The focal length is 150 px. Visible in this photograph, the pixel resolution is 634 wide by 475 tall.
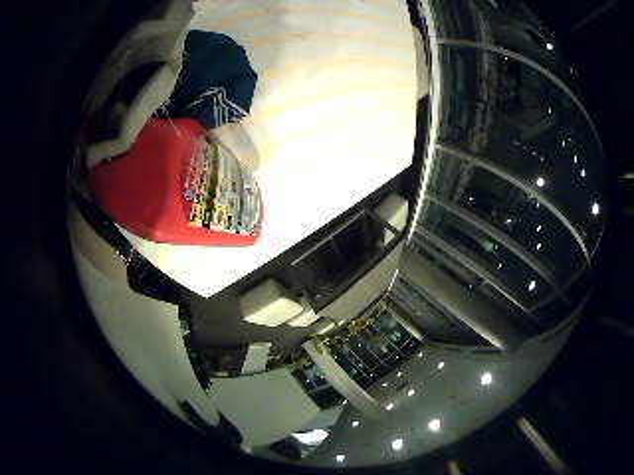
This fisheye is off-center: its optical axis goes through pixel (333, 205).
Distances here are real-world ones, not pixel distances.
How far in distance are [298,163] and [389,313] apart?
8829mm

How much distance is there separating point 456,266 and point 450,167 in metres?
2.15

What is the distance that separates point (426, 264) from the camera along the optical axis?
2.87 m

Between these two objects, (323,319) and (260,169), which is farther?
(323,319)

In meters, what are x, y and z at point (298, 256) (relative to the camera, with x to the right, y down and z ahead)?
(-0.336, 0.521, 1.244)

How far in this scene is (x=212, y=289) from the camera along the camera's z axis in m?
0.31

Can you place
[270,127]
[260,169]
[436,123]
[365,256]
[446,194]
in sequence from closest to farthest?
[270,127] → [260,169] → [436,123] → [365,256] → [446,194]

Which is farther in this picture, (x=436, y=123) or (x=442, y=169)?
(x=442, y=169)

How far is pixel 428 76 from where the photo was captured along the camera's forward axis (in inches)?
37.91

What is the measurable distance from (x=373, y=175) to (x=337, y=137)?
21.0cm

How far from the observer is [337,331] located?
14.957 feet

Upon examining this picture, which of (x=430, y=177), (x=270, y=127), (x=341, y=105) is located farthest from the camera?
(x=430, y=177)

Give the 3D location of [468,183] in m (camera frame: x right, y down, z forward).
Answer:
(4.189, -0.451, 3.720)

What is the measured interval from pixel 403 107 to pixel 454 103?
9.086 ft

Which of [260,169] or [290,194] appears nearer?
[260,169]

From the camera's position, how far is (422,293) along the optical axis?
4263 mm

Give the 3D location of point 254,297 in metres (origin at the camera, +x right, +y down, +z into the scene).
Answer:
(-0.784, 0.966, 1.144)

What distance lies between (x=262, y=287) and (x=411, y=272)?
2986 millimetres

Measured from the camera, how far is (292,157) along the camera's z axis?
29.8cm

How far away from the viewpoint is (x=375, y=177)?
514mm

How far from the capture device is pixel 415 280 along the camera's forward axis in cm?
272.0

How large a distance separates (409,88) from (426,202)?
2904 mm

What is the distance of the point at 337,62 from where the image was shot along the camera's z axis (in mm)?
246
